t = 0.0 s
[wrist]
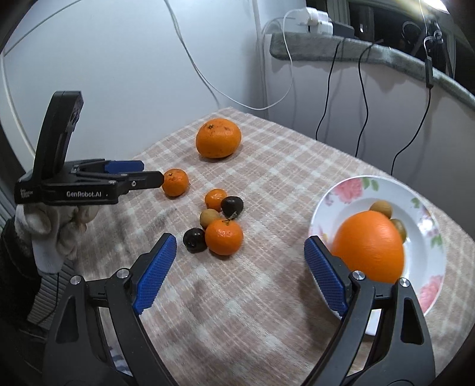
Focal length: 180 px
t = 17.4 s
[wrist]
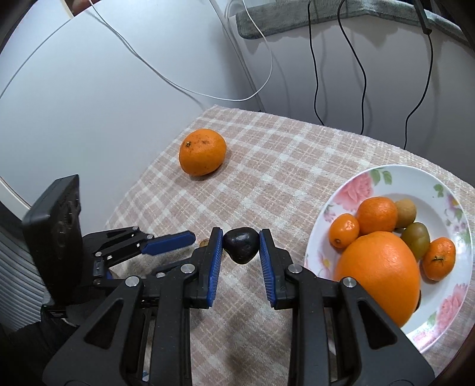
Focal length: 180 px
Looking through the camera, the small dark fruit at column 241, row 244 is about eleven centimetres away.
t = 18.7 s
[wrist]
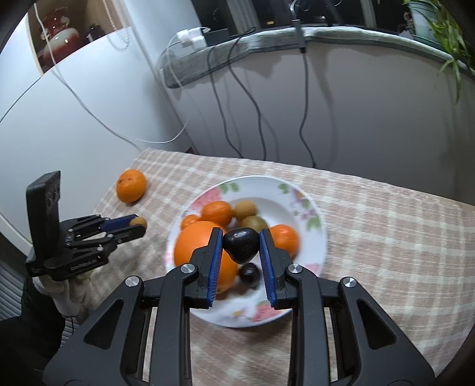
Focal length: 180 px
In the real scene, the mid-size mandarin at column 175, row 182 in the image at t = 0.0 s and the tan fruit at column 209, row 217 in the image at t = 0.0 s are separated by eight centimetres, point to point.
